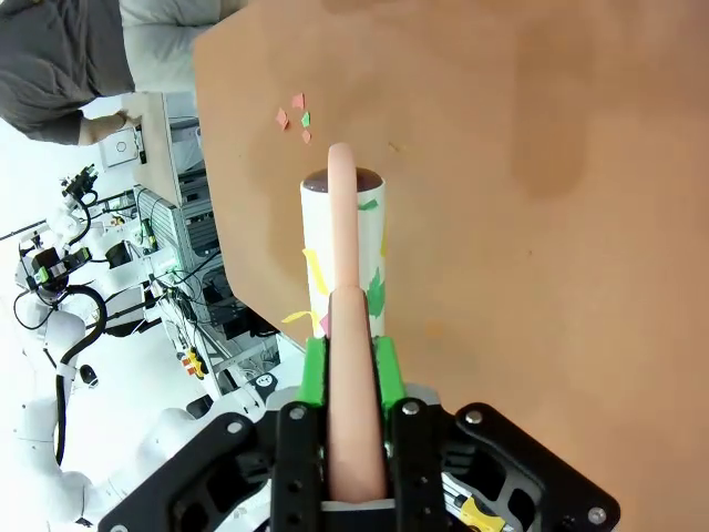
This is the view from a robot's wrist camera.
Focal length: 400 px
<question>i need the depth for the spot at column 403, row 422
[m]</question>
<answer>0.104 m from the camera.</answer>
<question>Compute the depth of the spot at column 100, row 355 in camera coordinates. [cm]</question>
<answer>Maybe 337.5 cm.</answer>
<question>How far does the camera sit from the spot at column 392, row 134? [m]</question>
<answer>About 0.404 m.</answer>
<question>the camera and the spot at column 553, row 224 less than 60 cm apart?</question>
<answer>Yes.</answer>
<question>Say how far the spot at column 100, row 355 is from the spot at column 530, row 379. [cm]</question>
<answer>~410.1 cm</answer>
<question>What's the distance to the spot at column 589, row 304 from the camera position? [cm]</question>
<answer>Around 28.3 cm.</answer>
